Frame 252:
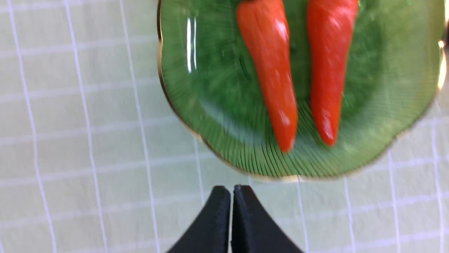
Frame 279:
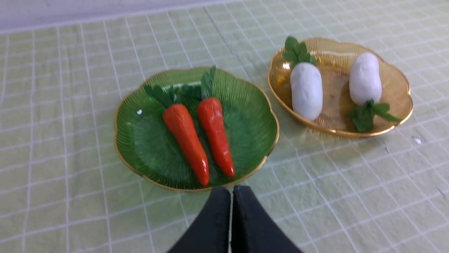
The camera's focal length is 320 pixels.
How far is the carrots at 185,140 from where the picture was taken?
About 46.2 centimetres
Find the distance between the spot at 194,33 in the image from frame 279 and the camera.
About 69.1 centimetres
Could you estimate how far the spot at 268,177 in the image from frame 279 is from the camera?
About 46.4 centimetres
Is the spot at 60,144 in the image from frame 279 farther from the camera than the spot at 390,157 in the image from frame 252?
Yes
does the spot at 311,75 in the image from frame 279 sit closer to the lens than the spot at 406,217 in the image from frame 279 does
No
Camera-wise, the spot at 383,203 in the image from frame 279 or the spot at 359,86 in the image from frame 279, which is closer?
The spot at 383,203 in the image from frame 279
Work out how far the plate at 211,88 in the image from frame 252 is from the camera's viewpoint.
About 29.8 centimetres
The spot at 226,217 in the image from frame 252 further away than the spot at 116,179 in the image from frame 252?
No
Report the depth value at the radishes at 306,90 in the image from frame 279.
About 52.0 centimetres
